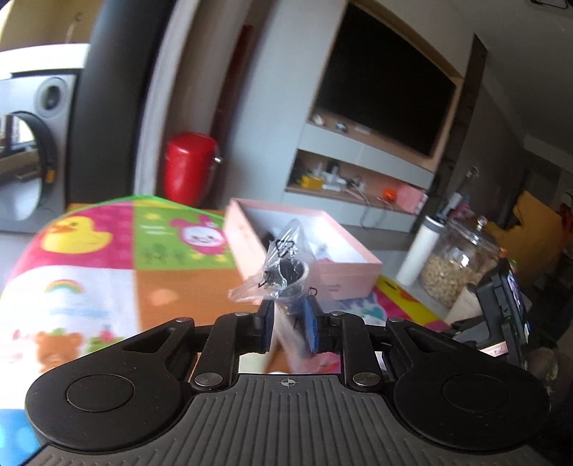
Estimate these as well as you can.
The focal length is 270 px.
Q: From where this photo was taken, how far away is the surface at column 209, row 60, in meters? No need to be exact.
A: The camera is 1.18 m from the surface at column 209, row 60.
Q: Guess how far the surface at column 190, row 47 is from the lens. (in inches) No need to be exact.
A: It's roughly 42 in from the lens.
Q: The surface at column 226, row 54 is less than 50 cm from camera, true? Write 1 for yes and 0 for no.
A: 0
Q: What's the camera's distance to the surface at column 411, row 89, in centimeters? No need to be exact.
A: 197 cm or so.
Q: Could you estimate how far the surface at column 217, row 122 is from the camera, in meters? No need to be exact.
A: It's roughly 1.73 m from the lens.
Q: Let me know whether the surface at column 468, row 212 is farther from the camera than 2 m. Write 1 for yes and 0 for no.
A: 1
